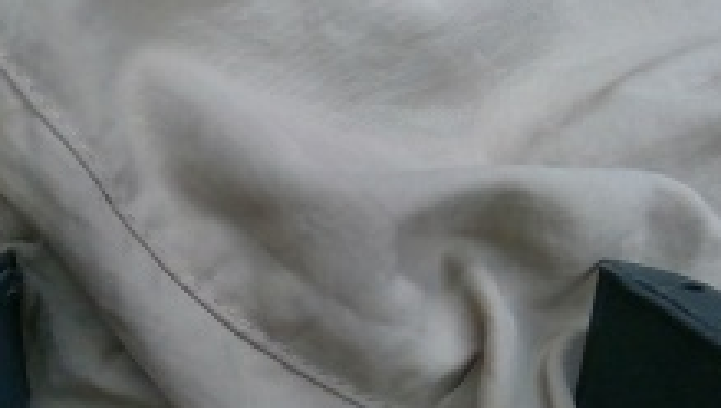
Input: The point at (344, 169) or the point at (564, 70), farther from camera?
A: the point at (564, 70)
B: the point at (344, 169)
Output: A
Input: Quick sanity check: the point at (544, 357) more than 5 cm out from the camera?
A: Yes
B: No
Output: A
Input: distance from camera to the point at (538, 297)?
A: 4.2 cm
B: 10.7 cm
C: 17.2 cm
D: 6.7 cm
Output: B
